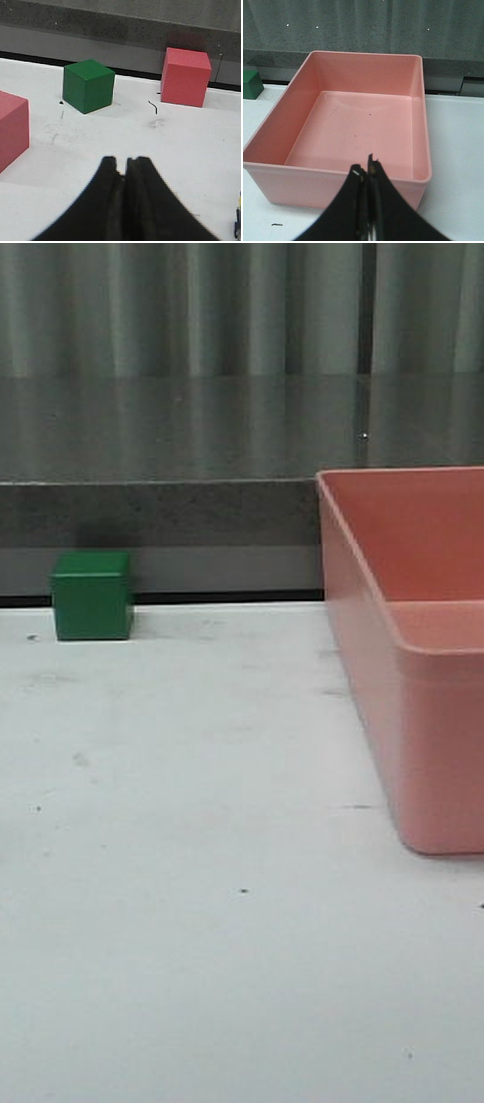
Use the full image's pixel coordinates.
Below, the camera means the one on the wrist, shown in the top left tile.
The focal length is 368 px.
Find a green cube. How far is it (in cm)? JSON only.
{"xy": [88, 86], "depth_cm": 44.5}
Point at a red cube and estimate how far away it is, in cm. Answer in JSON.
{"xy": [186, 76], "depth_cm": 49.2}
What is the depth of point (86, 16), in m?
0.537
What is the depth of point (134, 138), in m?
0.430
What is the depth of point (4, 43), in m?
0.572
